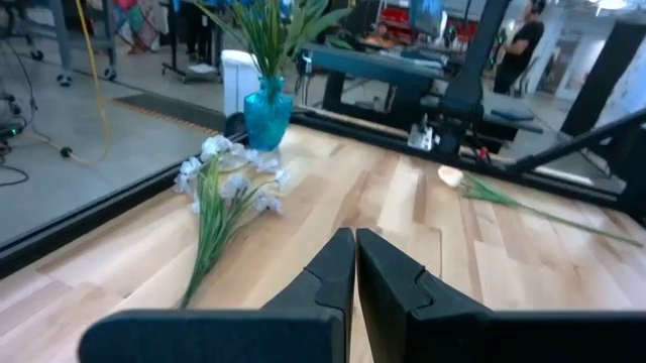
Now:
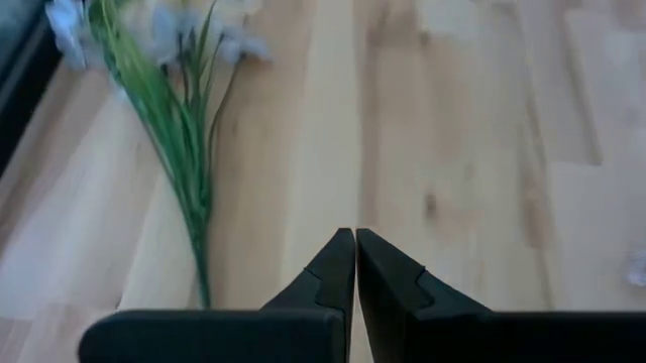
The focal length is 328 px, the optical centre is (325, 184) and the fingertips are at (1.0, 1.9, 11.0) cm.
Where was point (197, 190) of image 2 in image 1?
[210, 252]
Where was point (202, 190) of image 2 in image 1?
[213, 252]
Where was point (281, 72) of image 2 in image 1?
[286, 222]
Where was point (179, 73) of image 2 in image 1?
[229, 204]
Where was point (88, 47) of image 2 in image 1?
[189, 183]
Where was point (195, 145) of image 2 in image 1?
[220, 234]
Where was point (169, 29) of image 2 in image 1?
[233, 186]
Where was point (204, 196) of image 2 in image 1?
[213, 256]
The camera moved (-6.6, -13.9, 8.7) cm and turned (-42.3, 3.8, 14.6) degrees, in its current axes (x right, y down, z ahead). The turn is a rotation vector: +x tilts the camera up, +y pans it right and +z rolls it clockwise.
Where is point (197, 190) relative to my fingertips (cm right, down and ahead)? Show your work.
Same point in image 1: (210, 252)
Lens distortion: small
Corrected for the turn = (210, 252) rotated by (42.3, -3.8, -14.6) degrees = (161, 29)
Parallax in y = 29 − 190 = -161 px
Pixels from centre = 29 − 184 = -155 px
Depth = (focal length × move down − pixels from centre × move ahead) ÷ parallax = (328 × (-13.9) − (-155) × 8.7) ÷ (-161) = (-4559.2 − (-1348.5)) ÷ (-161) = -3210.7 ÷ (-161) = 19.9 cm
Right of the camera = (x − centre x) × depth ÷ focal length = (197 − 325) × 19.9 ÷ 328 = -7.8 cm
Down from the camera = (y − centre y) × depth ÷ focal length = (190 − 184) × 19.9 ÷ 328 = 0.4 cm
Offset = (right, down, depth) − fingertips = (-7.8, 0.4, 19.9) − (1.0, 1.9, 11.0) = (-8.8, -1.5, 8.9) cm
Between the fingers? no
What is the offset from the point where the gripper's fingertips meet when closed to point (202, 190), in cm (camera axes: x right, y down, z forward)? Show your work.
Same point in image 1: (213, 252)
Lens distortion: small
Corrected for the turn = (213, 252) rotated by (42.3, -3.8, -14.6) degrees = (164, 28)
Parallax in y = 28 − 190 = -162 px
Pixels from centre = 28 − 184 = -156 px
Depth = (focal length × move down − pixels from centre × move ahead) ÷ parallax = (328 × (-13.9) − (-156) × 8.7) ÷ (-162) = (-4559.2 − (-1357.2)) ÷ (-162) = -3202 ÷ (-162) = 19.8 cm
Right of the camera = (x − centre x) × depth ÷ focal length = (202 − 325) × 19.8 ÷ 328 = -7.4 cm
Down from the camera = (y − centre y) × depth ÷ focal length = (190 − 184) × 19.8 ÷ 328 = 0.4 cm
Offset = (right, down, depth) − fingertips = (-7.4, 0.4, 19.8) − (1.0, 1.9, 11.0) = (-8.4, -1.5, 8.8) cm
Between the fingers? no
